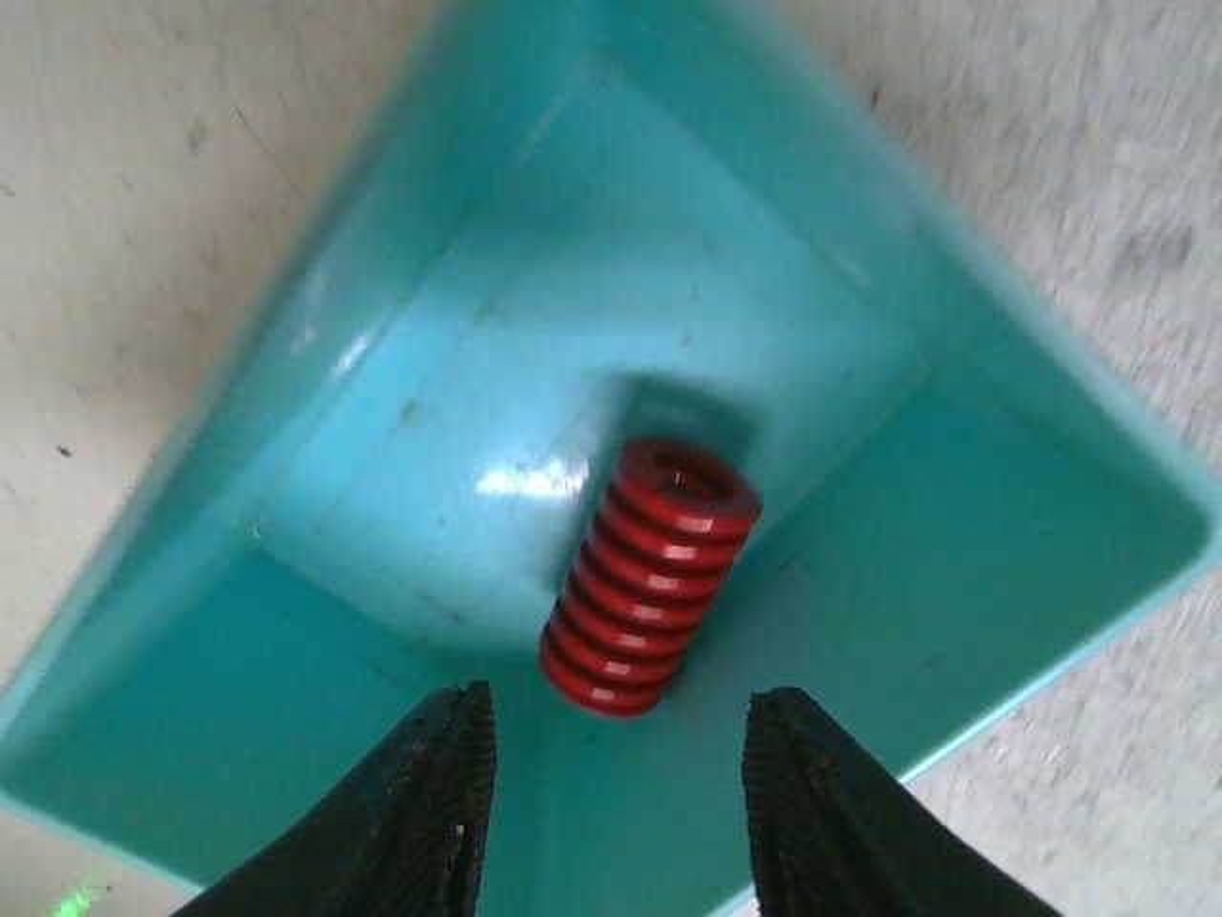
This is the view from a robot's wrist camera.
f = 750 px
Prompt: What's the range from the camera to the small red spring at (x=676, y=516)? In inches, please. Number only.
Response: 5.3

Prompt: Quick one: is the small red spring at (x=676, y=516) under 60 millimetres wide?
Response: Yes.

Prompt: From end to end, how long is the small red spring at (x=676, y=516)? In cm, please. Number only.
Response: 5.7

